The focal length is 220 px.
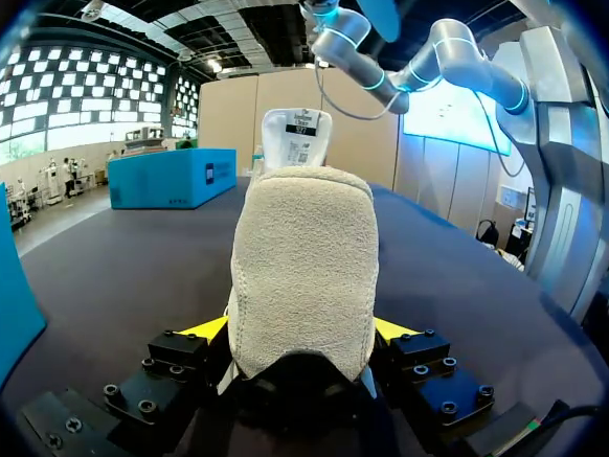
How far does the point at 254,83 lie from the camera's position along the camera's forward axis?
84.18 inches

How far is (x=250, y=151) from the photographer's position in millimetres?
2422

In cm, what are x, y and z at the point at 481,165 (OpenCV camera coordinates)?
(208.4, -75.6, 190.3)

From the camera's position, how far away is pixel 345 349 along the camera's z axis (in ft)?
0.24

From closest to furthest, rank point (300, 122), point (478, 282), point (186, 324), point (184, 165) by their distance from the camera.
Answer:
point (186, 324)
point (300, 122)
point (478, 282)
point (184, 165)

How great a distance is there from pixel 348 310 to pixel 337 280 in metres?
0.01

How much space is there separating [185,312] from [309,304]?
144mm

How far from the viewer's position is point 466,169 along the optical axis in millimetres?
1974

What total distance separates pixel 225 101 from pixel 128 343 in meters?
2.83

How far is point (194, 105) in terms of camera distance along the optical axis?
604.3 cm

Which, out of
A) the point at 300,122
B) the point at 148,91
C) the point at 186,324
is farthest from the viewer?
the point at 148,91

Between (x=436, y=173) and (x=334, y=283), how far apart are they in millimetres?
2529

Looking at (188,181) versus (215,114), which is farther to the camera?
(215,114)

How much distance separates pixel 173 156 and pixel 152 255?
0.914 ft

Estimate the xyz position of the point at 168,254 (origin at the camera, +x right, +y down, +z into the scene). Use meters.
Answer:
(-0.182, 0.034, 0.256)

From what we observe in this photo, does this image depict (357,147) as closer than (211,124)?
Yes

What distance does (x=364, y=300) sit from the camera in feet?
0.26

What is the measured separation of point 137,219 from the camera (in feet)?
1.27

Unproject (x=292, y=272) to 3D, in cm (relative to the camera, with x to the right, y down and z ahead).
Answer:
(-0.4, 1.5, 7.6)

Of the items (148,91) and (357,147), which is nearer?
(357,147)

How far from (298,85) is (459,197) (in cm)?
220.7

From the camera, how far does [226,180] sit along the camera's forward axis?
0.68 m

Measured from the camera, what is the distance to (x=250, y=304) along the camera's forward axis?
7.6 centimetres
